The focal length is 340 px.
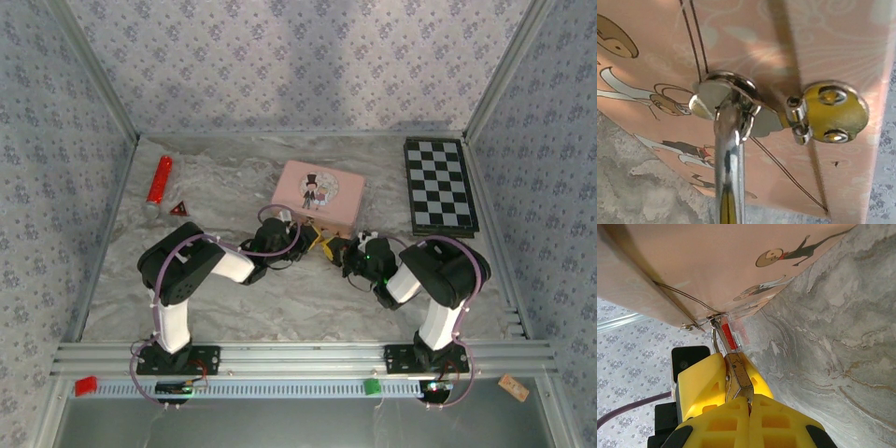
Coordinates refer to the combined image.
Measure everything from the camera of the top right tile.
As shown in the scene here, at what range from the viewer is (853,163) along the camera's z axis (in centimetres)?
10.0

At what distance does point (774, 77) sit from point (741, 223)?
31mm

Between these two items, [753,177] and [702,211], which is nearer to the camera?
[753,177]

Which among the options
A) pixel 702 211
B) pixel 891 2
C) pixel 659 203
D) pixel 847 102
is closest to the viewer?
pixel 891 2

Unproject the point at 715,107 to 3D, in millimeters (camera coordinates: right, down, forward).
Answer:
(-7, -1, 80)

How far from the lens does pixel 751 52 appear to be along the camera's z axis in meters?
0.067

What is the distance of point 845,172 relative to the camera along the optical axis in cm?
10.7

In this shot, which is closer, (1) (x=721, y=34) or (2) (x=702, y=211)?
(1) (x=721, y=34)

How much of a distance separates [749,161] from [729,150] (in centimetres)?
5.3

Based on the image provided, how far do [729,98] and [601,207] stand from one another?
0.231 feet

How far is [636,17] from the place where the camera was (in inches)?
2.63

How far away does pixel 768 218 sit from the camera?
0.322 metres

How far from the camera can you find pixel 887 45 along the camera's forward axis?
57mm

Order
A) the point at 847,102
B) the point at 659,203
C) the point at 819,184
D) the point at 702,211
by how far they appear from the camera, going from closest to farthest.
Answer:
1. the point at 847,102
2. the point at 819,184
3. the point at 659,203
4. the point at 702,211

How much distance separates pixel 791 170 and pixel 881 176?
550 millimetres

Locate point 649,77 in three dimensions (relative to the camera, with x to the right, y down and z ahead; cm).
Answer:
(-2.5, -0.9, 8.6)

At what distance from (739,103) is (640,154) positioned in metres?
0.073

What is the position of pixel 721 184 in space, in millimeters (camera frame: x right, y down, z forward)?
(-5, 15, 68)

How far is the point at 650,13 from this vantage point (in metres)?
0.065

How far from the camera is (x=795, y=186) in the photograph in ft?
0.446

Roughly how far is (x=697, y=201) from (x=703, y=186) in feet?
0.050

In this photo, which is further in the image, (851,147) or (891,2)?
(851,147)

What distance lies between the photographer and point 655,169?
14.2 cm
